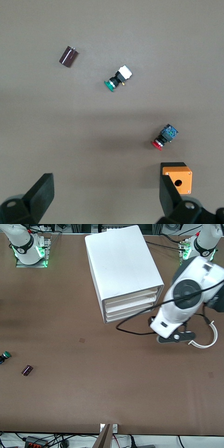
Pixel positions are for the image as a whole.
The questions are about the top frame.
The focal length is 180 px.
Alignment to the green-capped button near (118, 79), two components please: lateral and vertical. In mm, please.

9 mm right and 113 mm up, then it's aligned.

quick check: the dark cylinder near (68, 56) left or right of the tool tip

Confirmed: left.

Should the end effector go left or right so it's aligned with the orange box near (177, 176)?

I'm going with right.

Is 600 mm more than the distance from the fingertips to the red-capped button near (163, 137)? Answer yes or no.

Yes

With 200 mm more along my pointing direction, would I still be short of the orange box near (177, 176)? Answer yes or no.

Yes

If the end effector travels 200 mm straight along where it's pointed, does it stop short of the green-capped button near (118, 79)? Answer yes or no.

Yes

